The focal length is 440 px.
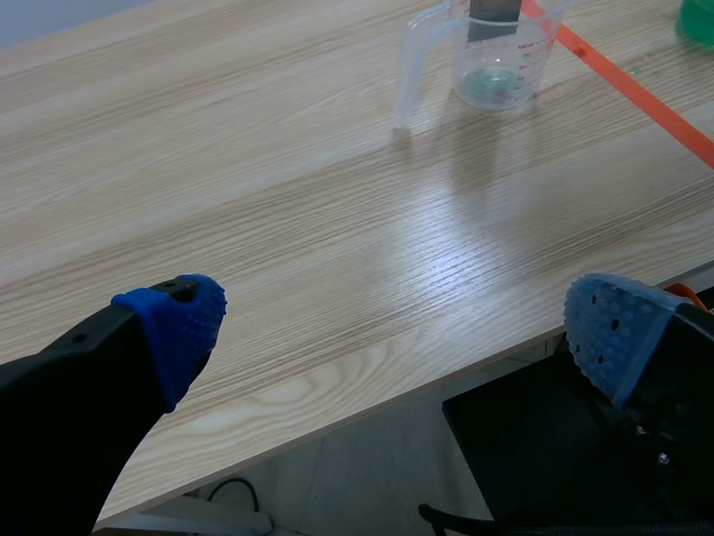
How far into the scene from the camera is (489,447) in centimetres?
46.0

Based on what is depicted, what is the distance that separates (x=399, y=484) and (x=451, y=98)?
2.454 feet

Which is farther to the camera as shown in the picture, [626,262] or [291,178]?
[291,178]

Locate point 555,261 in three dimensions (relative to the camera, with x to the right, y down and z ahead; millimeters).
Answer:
(133, -10, 299)

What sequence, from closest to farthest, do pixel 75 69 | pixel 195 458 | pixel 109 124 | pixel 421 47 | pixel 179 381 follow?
1. pixel 179 381
2. pixel 195 458
3. pixel 421 47
4. pixel 109 124
5. pixel 75 69

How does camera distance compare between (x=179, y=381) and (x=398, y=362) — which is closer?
(x=179, y=381)

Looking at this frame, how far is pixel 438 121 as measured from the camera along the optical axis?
1.253ft

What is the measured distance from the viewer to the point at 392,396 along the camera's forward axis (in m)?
0.27

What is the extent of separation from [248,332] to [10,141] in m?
0.36

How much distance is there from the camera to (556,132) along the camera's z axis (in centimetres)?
35.8

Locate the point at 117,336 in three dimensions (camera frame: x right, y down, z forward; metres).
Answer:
(-0.044, 0.011, 0.078)

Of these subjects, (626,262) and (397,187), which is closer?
(626,262)

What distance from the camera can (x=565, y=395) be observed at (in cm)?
47.0

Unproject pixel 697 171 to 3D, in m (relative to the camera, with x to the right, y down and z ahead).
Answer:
(0.250, -0.078, 0.321)

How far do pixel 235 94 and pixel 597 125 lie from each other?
0.34 metres

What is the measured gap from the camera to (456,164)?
1.160 ft

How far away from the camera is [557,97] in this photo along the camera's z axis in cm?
37.9

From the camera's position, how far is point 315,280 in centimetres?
31.5

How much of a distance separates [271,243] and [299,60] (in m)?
0.24

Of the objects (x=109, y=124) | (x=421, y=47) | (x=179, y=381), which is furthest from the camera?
(x=109, y=124)

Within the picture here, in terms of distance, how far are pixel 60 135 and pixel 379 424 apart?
0.76 metres

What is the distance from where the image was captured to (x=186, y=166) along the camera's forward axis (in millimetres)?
394

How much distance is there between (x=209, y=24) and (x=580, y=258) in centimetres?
49.5
